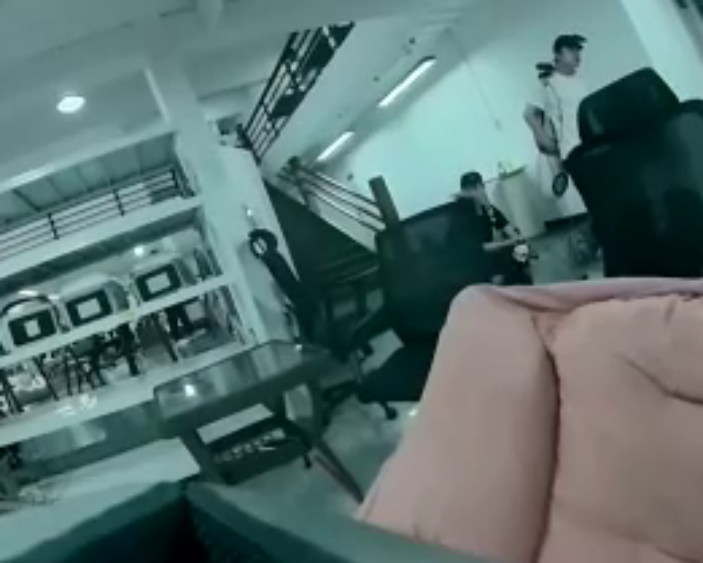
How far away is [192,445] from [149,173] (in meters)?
1.922

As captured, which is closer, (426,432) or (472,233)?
(426,432)

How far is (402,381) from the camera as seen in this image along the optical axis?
5.082 ft

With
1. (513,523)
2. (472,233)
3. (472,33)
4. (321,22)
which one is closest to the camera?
(513,523)

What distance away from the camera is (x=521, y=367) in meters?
0.452

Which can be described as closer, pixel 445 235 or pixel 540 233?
pixel 445 235

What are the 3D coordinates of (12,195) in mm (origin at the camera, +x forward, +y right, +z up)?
(1620, -1750, 494)

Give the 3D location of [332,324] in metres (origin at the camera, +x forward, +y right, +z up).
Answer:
(2.355, -0.100, -0.243)

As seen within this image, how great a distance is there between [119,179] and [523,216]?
13.306 ft

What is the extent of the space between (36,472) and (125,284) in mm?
1541

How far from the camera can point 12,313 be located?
5.099 feet

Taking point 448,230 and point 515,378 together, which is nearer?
point 515,378

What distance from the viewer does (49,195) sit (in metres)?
1.933

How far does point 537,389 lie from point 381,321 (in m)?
1.512

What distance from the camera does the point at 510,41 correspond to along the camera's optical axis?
418.7 cm

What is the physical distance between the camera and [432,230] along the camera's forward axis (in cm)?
185.4

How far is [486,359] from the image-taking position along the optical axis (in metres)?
0.468

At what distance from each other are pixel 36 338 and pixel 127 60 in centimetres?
198.1

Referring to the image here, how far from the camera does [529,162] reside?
4.622 m

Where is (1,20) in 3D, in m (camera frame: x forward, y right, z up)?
(1.522, -1.866, 1.616)

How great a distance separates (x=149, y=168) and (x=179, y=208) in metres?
0.724

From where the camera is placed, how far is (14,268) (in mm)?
1542

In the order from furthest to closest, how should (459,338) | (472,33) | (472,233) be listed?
(472,33) > (472,233) > (459,338)
